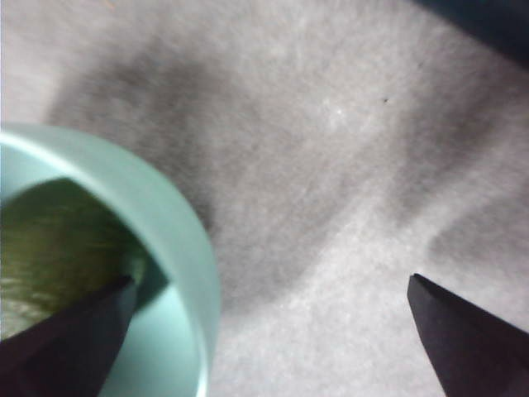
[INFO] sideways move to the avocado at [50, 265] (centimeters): left 6.6
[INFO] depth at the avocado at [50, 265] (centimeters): 11.0
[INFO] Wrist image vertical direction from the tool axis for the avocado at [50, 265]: up
